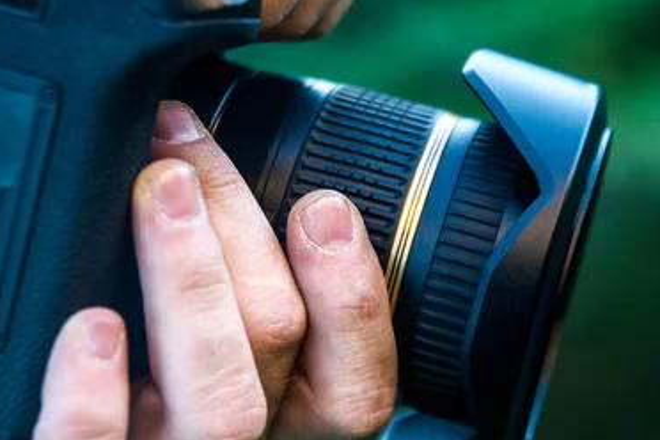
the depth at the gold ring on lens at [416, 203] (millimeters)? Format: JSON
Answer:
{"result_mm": 568}
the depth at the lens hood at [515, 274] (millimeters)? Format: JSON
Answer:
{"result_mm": 554}
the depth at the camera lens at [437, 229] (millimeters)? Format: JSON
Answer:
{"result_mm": 565}
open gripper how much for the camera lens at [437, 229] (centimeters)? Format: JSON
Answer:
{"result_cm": 6.3}
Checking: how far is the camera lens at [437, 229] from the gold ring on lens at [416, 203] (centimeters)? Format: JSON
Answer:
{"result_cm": 0.9}
